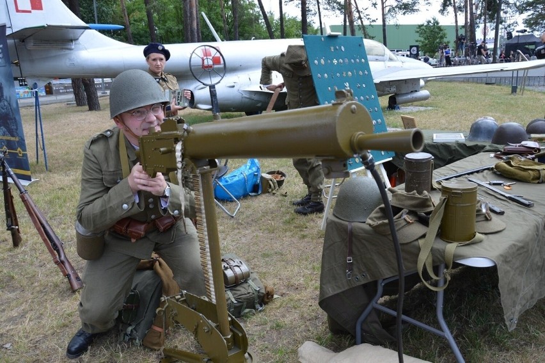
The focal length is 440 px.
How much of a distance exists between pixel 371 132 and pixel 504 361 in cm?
205

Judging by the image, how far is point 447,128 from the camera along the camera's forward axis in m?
10.2

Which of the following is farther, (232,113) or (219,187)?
(232,113)

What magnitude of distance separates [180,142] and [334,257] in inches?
47.6

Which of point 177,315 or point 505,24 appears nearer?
point 177,315

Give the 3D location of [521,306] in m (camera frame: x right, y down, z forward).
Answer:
(1.25, 0.63, 2.21)

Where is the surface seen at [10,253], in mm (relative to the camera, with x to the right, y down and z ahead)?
(-2766, 756, 4652)

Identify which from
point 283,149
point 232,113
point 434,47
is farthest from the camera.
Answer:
point 434,47

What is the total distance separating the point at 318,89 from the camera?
12.5ft

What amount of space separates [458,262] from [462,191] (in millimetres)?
329

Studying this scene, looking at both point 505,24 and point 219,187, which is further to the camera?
point 505,24

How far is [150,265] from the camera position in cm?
324

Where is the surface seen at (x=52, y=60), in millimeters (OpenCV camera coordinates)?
(-5458, -3003, 10945)

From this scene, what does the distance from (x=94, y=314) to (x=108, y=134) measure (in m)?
1.10

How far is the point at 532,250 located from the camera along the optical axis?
87.7 inches

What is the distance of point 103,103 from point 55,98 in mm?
7355

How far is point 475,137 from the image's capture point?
178 inches

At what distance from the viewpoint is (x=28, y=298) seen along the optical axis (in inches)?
147

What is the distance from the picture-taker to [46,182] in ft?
24.6

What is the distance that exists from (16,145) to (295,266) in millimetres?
5155

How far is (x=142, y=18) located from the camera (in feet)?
133

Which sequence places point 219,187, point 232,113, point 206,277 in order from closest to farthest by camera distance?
point 206,277 → point 219,187 → point 232,113

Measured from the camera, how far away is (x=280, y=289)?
3602 mm
